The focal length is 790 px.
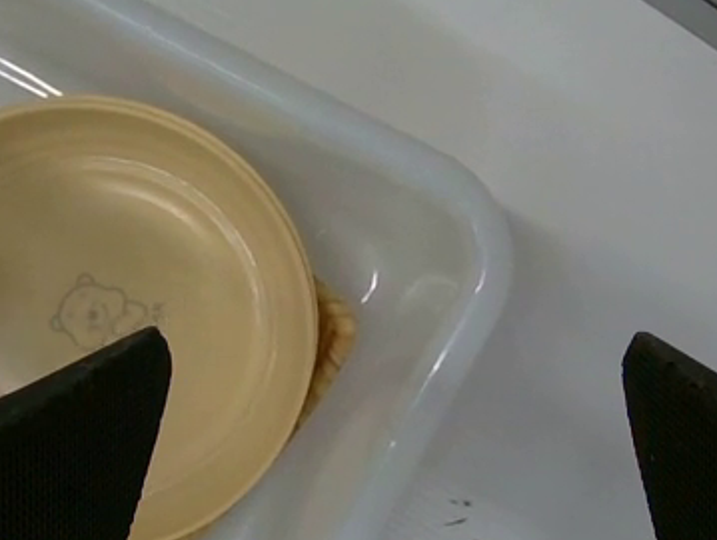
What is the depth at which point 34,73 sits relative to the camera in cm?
40.2

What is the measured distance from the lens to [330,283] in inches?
16.06

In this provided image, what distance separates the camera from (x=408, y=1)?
415 mm

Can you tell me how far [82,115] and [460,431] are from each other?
245mm

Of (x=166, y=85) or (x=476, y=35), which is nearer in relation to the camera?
(x=166, y=85)

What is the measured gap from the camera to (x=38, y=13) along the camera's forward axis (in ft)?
1.00

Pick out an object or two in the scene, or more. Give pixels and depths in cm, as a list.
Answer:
- woven basket dish (332,347): 36.3 cm

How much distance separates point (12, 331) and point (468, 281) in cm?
21.5

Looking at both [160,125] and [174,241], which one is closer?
[160,125]

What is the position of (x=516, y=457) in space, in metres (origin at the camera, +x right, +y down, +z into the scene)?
(0.086, 0.102, 0.426)

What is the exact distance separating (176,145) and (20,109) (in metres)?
0.07

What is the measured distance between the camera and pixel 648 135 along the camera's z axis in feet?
1.39

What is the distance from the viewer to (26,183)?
35.9 cm

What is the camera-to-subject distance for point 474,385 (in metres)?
0.42

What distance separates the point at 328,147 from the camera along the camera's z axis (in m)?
0.30

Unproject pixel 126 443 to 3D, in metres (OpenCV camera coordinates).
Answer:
(-0.038, 0.028, 0.134)

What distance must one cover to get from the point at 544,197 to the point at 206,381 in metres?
0.20
